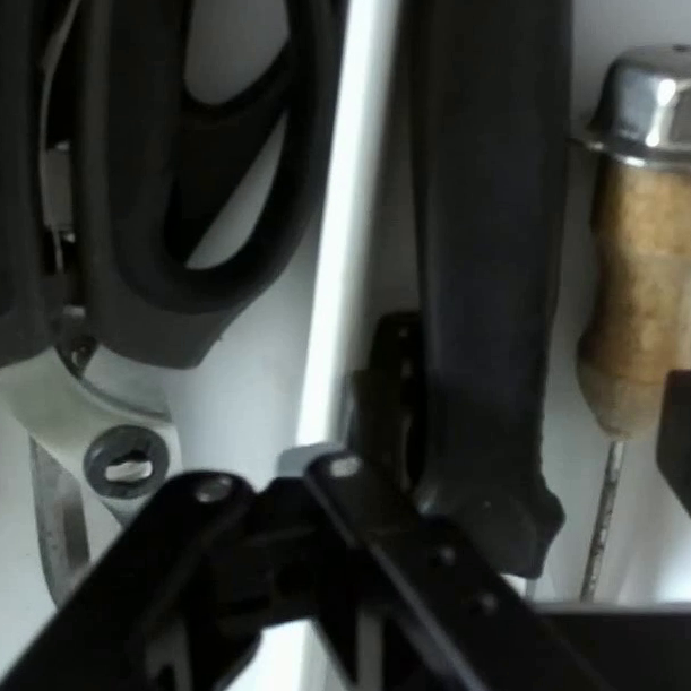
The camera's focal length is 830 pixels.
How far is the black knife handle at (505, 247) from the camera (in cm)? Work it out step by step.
Actual size: about 2.7 cm
Opposite edges: (417, 247), (561, 247)
Apparent size = 561 - 417 = 144 px
Depth = focal length * actual size / apparent size = 830 * 2.7 / 144 = 15.6 cm
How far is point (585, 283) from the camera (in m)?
0.185
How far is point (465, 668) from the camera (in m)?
0.076
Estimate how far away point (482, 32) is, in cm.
14.5
